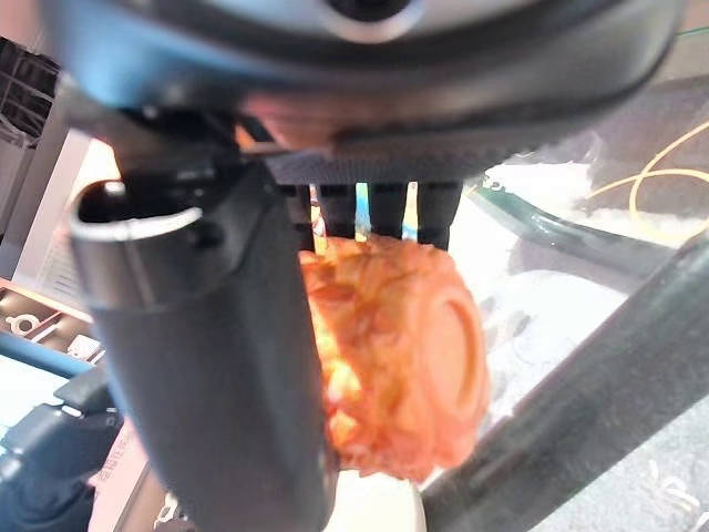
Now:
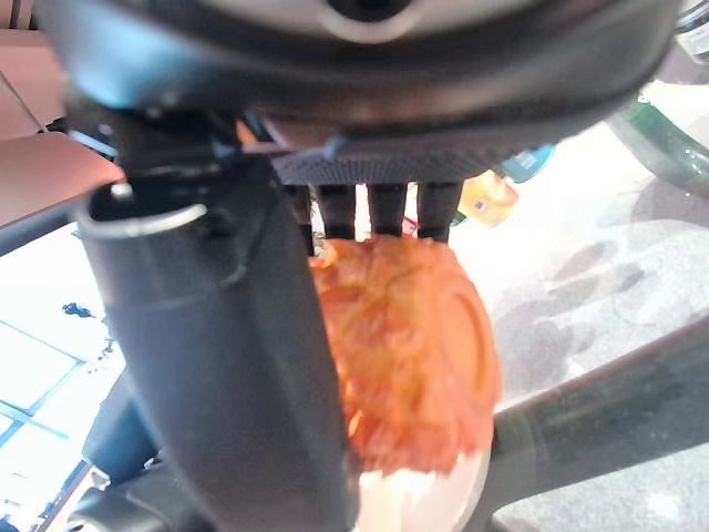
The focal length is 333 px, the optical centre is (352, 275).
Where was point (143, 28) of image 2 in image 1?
on the gripper
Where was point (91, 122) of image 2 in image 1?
on the gripper
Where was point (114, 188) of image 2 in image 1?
on the gripper
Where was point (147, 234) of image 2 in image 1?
moved
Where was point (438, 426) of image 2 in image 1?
moved
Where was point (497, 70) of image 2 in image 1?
on the gripper
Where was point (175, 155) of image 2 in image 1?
on the gripper
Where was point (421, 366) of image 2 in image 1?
moved
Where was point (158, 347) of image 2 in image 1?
moved
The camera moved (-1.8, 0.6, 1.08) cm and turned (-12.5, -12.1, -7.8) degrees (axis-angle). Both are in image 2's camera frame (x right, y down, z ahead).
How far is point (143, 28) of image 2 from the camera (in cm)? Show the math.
In image 1: it moves with the camera, so can't triangulate
Estimated depth ~ 3.8 cm
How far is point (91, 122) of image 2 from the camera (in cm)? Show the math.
In image 1: it moves with the camera, so can't triangulate
Estimated depth ~ 4.9 cm
